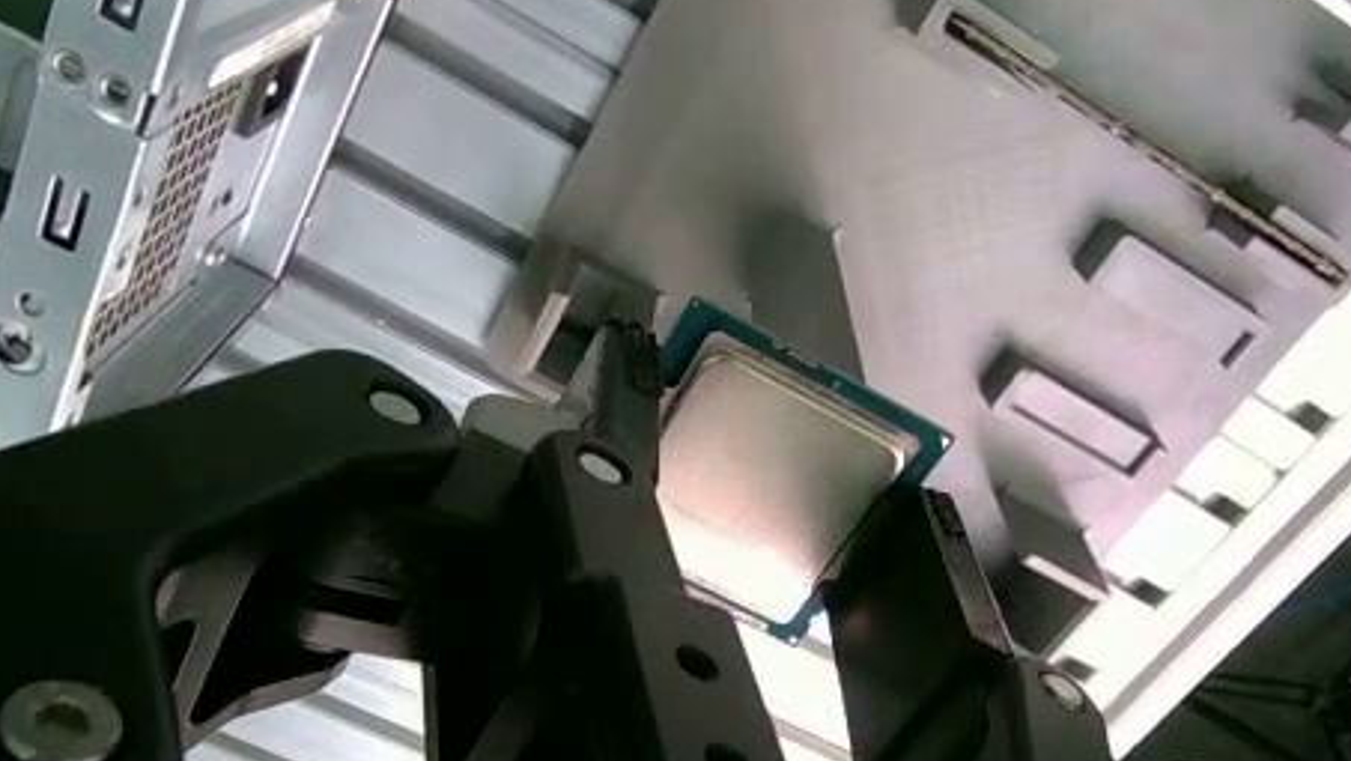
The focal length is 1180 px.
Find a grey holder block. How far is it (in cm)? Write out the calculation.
Position in the image: (1119, 267)
Edge pixels: (1086, 243), (1251, 346)
Size in the image = √((1251 − 1086)² + (346 − 243)²) = 195 px
Physical size ≈ 6.0 cm
Depth = focal length × physical size ÷ size in the image = 1180 × 6.0 ÷ 195 = 36.3 cm
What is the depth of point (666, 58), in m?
0.325
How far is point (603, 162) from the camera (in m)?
0.341
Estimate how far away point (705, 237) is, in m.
0.350
